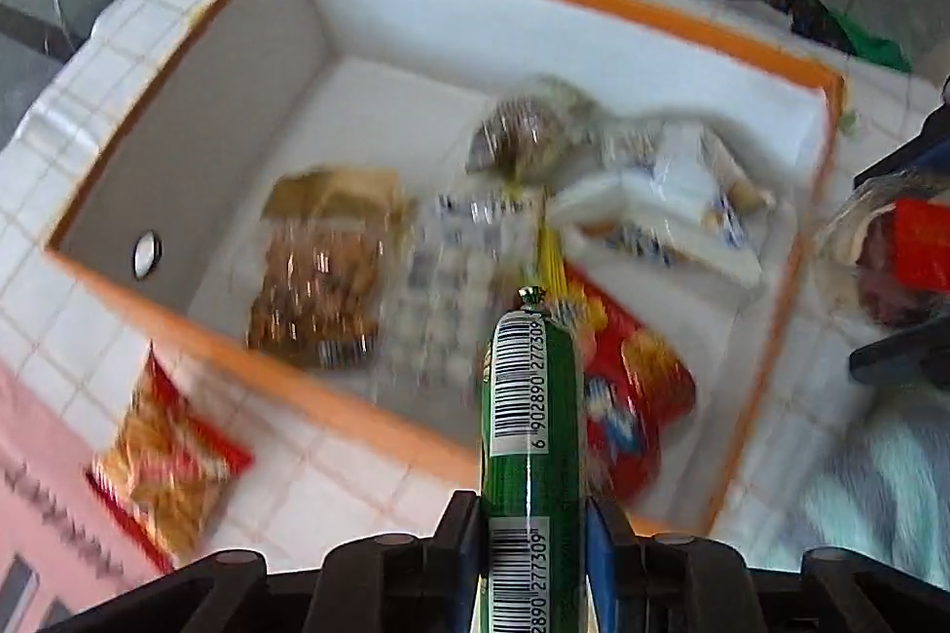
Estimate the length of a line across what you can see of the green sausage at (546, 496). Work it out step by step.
True size ≈ 2.1 cm
Edge pixels: (480, 498), (585, 496)
Apparent size = sqrt((585 - 480)^2 + (498 - 496)^2) = 105 px
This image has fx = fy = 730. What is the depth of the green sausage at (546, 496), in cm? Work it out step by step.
Depth = focal length * true size / apparent size = 730 * 2.1 / 105 = 14.6 cm
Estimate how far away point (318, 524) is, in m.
0.330
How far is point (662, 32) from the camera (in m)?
0.310
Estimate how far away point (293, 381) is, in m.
0.237
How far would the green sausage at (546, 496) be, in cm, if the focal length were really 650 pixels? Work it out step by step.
Depth = focal length * true size / apparent size = 650 * 2.1 / 105 = 13.0 cm
